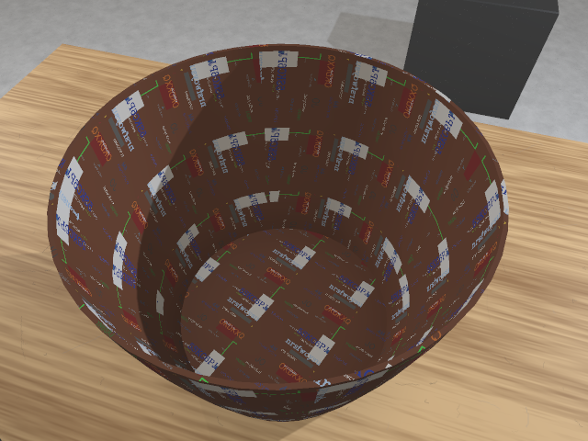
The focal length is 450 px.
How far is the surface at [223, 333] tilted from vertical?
90 deg.
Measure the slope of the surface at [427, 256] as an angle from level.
79 deg.
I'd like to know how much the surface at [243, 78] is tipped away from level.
84 deg.
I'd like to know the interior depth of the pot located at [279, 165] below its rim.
6.4 inches.
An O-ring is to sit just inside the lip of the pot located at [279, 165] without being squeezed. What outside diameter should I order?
8.7 inches.
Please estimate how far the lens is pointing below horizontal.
52 deg.
